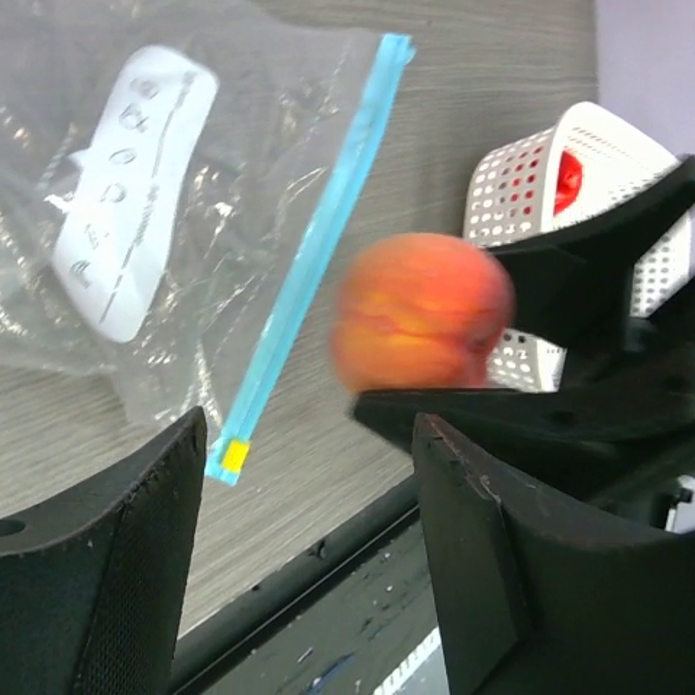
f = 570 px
1. how far r the fingers from the teal zip strip @ (396,51)
Round it. Don't use digits.
Seventeen centimetres
2. The round orange peach @ (424,310) — how far ahead of the fingertips along the approach axis? Round it. Don't use digits.
Six centimetres
3. Lateral offset, tool tip to the round orange peach @ (424,310)? Round it. Don't use digits.
Four centimetres right
4. What's the lateral misalignment of the bag @ (139,170) relative to the jaws? Round it. Don't use digits.
Six centimetres left
5. How far must the end effector move forward until its tips are level with the bag @ (139,170)? Round it. Don't use digits.
Nine centimetres
